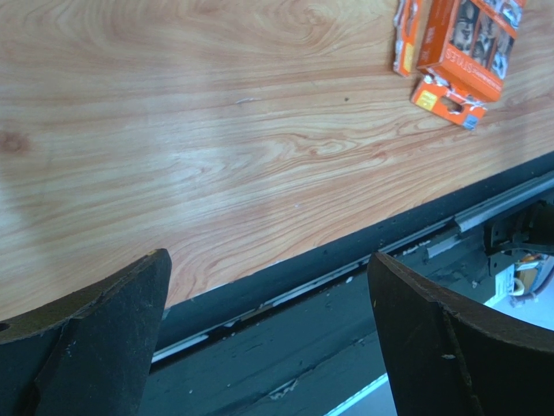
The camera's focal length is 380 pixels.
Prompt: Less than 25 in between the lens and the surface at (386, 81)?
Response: Yes.

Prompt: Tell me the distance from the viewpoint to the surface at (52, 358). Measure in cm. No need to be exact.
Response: About 7 cm from the camera.

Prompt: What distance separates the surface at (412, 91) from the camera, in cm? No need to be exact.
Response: Somewhere near 33 cm.

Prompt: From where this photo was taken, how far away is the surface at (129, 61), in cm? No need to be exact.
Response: About 20 cm from the camera.

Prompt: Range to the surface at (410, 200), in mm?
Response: It's roughly 349 mm from the lens.

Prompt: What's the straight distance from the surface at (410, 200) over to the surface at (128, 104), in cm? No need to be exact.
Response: Looks like 26 cm.

